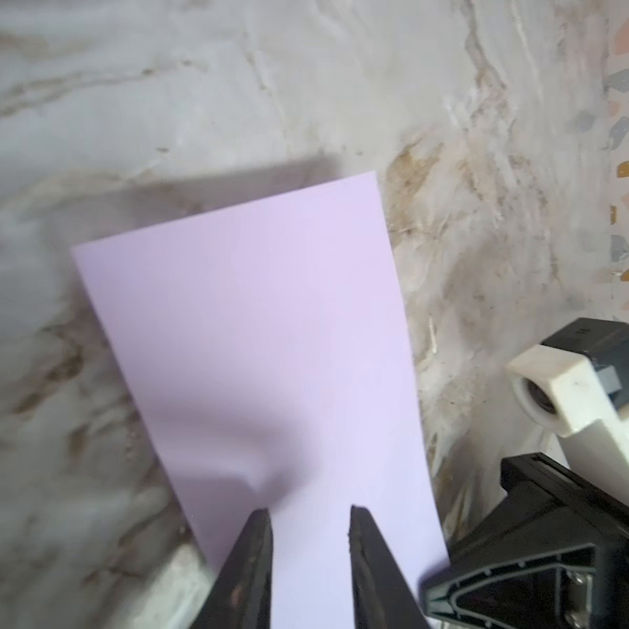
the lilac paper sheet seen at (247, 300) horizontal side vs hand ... left
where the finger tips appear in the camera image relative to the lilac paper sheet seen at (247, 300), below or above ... below
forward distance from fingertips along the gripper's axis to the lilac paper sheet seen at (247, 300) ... 37 millimeters
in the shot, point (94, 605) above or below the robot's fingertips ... below
